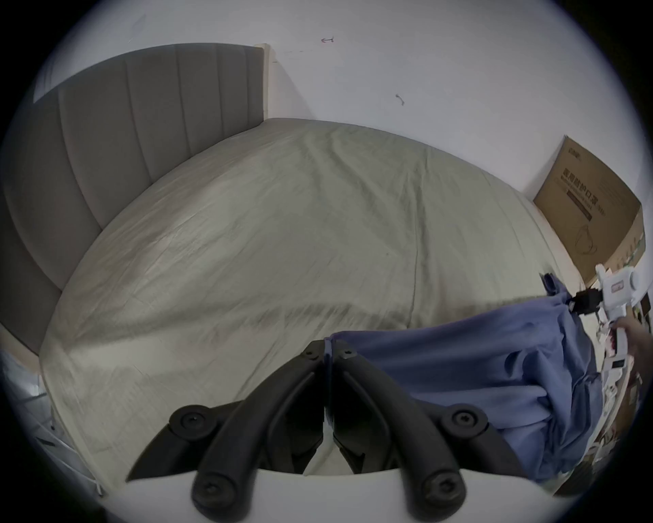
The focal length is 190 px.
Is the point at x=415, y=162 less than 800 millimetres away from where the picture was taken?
Yes
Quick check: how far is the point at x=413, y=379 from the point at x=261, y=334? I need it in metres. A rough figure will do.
Estimated: 0.14 metres.
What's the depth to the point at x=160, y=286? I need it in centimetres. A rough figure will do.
17 centimetres from the camera.
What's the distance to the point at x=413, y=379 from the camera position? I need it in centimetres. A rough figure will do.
14 centimetres.
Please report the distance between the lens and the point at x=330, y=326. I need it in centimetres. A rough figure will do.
That's 16 centimetres.
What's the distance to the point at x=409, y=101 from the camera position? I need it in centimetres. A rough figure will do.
Its depth is about 57 centimetres.
